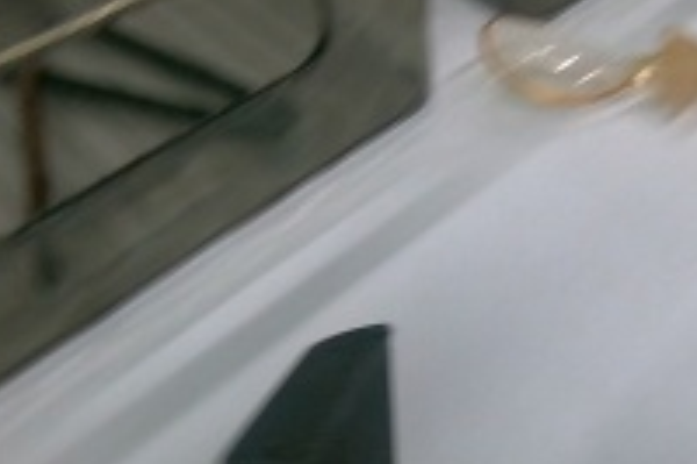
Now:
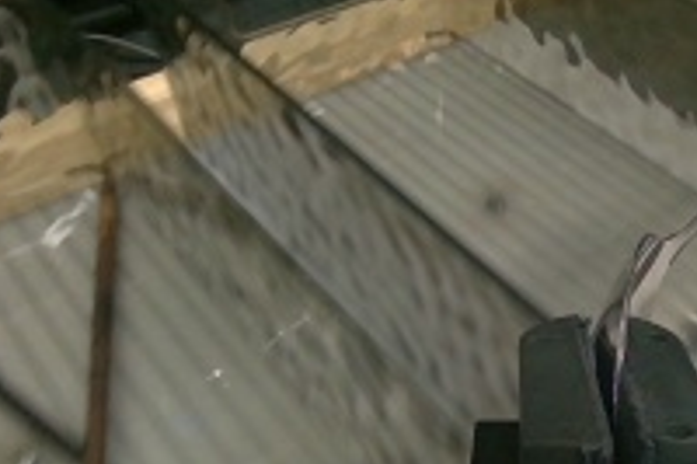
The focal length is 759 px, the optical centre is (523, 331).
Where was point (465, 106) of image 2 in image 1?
out of view
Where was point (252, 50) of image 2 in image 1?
out of view
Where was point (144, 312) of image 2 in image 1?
out of view
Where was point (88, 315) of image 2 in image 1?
out of view
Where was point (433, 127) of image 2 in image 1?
out of view
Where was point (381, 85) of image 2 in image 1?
out of view
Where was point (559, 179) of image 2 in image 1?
out of view
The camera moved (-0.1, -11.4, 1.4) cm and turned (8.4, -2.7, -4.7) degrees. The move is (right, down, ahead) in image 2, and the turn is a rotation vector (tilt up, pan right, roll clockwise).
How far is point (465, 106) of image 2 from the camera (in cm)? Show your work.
In image 1: out of view, so can't triangulate
Estimated depth: about 35.3 cm
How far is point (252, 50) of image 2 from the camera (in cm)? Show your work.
In image 1: out of view, so can't triangulate
Estimated depth: about 33.3 cm
